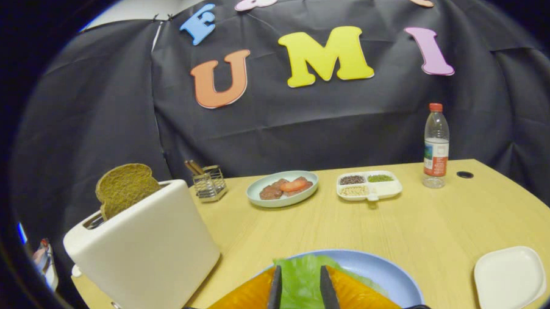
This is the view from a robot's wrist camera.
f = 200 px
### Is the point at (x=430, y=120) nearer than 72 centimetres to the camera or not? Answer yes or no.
yes

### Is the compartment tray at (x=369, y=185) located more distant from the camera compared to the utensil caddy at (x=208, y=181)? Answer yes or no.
no

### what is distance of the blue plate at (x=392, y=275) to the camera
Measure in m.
The camera is 0.151 metres from the blue plate at (x=392, y=275).

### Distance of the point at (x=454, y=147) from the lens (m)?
Maybe 0.579 metres.

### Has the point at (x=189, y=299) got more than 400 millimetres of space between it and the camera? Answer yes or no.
no

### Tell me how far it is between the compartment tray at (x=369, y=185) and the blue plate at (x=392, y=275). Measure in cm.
~32.5 centimetres

